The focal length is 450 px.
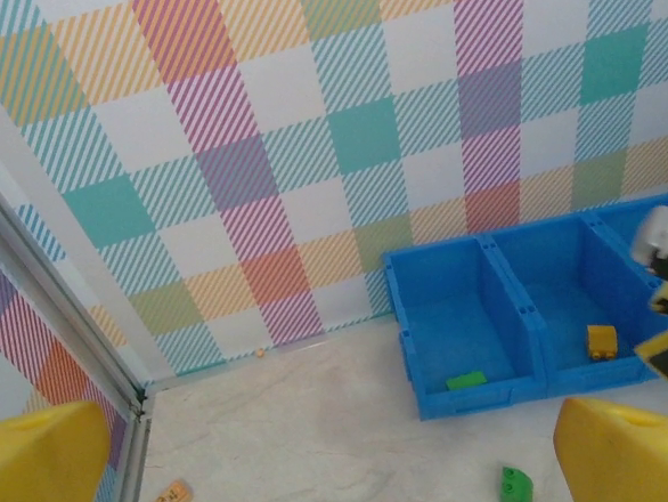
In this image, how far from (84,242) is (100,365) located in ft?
0.685

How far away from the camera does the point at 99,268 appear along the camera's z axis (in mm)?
617

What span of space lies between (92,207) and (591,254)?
27.12 inches

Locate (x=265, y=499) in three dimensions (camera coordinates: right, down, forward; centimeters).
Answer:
(-8.4, 30.1, 53.6)

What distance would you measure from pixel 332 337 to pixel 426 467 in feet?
0.892

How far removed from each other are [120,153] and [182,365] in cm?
37.1

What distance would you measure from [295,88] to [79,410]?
0.512 meters

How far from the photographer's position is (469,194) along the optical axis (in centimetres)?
67.5

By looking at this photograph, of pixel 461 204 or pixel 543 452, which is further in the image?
pixel 461 204

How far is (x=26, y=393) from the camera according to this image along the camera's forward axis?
1.711 feet

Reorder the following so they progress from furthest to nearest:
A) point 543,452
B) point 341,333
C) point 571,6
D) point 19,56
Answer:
point 341,333 → point 571,6 → point 543,452 → point 19,56

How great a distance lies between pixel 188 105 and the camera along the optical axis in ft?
1.730

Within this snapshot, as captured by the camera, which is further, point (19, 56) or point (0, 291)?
point (0, 291)

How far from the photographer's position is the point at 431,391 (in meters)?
0.604

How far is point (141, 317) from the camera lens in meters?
0.676

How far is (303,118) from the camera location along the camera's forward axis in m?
0.564

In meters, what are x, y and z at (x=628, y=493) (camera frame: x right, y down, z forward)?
(0.048, 0.040, 0.073)

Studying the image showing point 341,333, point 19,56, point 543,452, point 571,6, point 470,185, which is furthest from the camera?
point 341,333

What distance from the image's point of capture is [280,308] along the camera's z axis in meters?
0.720

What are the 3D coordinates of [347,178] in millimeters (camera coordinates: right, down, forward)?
(18, -100, 622)

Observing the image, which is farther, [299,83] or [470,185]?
[470,185]

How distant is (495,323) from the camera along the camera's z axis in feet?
2.134

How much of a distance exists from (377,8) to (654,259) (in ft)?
1.276
